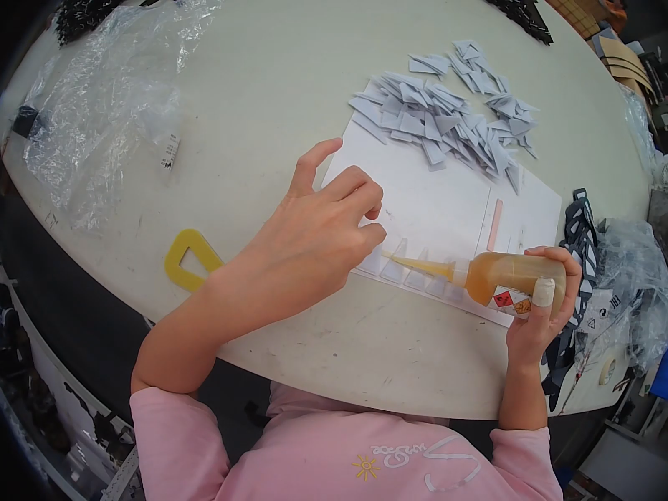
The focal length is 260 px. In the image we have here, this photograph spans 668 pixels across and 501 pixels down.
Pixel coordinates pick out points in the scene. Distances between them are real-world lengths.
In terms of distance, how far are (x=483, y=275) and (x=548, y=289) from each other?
65 mm

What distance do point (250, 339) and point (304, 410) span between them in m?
0.156

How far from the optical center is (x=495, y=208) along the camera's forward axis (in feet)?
0.949

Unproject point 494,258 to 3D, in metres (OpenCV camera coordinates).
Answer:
(0.150, 0.007, 0.207)

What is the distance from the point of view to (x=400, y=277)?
0.895 ft

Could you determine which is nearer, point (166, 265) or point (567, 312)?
point (567, 312)

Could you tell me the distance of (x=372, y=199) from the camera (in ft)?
0.640

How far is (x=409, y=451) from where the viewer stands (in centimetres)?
20.6

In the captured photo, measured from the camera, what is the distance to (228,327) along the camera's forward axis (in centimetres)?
17.1

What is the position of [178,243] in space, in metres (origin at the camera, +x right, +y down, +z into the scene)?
(-0.171, -0.008, 0.242)

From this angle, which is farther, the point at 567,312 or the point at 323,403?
the point at 323,403

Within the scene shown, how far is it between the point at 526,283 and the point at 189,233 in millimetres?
335

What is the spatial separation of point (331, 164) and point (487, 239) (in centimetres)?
21.8

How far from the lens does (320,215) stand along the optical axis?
0.175 meters

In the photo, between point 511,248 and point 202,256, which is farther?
point 511,248

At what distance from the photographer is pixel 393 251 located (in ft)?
0.893

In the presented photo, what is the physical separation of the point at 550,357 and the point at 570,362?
103 millimetres

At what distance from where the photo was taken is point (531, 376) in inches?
8.42

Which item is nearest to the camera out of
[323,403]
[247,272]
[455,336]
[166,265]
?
[247,272]

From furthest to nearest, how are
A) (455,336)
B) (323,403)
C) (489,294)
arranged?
(323,403), (455,336), (489,294)

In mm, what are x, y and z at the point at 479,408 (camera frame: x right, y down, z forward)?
(214, 243, 288)

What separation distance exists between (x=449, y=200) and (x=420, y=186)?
0.043m

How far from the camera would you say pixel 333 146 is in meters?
0.194
